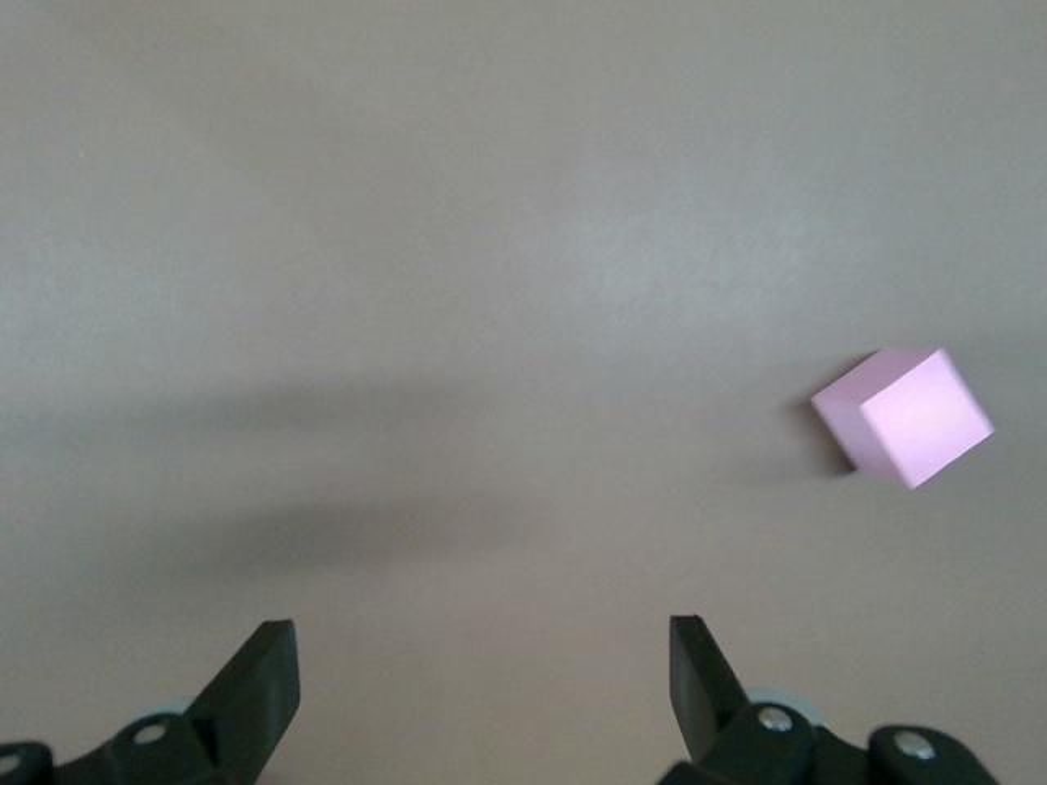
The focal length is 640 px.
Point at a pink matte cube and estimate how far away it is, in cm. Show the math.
Position in the image: (903, 416)
Endpoints: (848, 453), (960, 376)
Size in the image = sqrt((960 - 848)^2 + (453 - 376)^2) = 136 px
True size: about 8.0 cm
Depth = focal length * true size / size in the image = 640 * 8.0 / 136 = 37.6 cm
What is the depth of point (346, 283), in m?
0.405
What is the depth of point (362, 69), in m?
0.392
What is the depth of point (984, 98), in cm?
41.7
